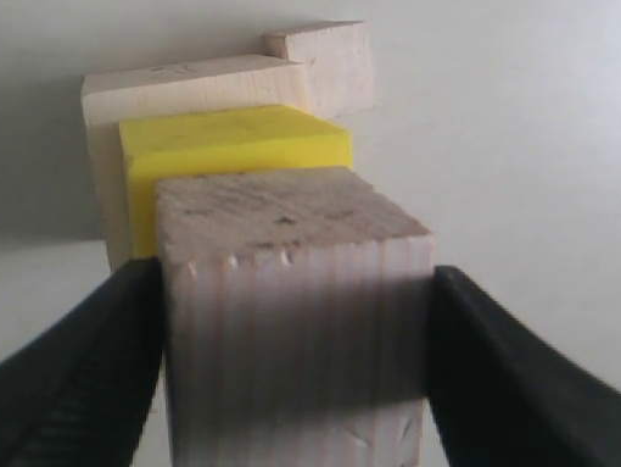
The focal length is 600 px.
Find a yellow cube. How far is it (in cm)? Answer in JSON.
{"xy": [277, 137], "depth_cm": 16.1}
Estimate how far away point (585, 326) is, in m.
0.39
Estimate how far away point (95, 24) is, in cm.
26.6
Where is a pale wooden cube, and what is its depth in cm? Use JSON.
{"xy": [298, 272], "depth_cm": 10.6}
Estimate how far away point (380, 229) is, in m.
0.11
